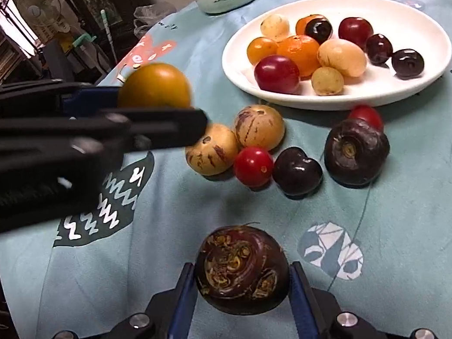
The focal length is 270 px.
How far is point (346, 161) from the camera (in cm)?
16.8
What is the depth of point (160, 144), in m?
0.097
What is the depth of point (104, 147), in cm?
6.4
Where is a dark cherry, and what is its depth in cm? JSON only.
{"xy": [297, 171], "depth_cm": 17.6}
